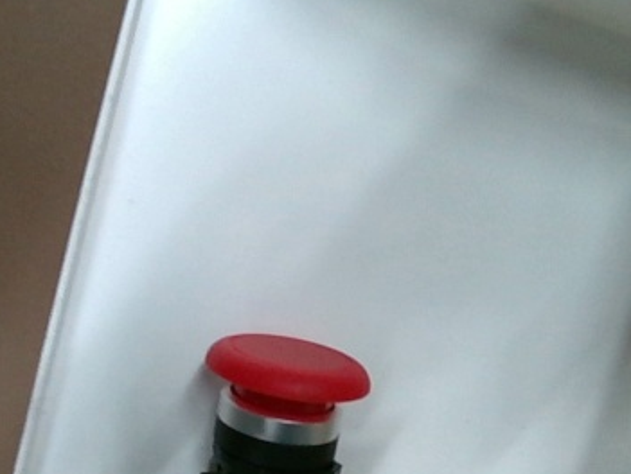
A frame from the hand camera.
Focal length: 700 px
**Ranking the point at <166, 214> and the point at <621, 413> by distance from the camera, which comes out farther?**
The point at <621, 413> is farther.

**Estimate the distance between the camera and the point at <83, 144>.**
Depth: 12.2 inches.

**I'd like the distance from the camera to the point at <482, 189>.**
That's 7.5 inches.

**How much distance separates the camera from the point at <373, 42>?**
It's 7.1 inches away.

**depth from camera for the point at <439, 149>**
The depth is 7.3 inches.

**Kindly provide the distance between the point at <621, 413> and the point at <507, 421>.**
It's about 1.4 inches.

**Can you tell how far the point at <507, 421> is from the camera?**
Around 7.7 inches.

